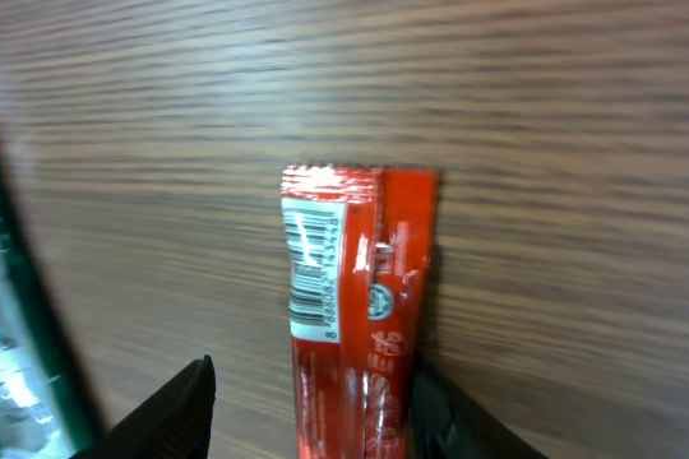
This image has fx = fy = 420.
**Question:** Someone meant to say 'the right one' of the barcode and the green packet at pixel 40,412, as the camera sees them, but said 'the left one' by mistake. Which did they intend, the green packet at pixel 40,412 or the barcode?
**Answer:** the barcode

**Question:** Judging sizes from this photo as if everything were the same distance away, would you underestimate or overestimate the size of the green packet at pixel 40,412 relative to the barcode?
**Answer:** underestimate

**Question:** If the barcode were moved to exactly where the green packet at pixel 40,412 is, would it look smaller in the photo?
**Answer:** yes

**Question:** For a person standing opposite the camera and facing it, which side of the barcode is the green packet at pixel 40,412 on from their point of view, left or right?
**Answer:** right

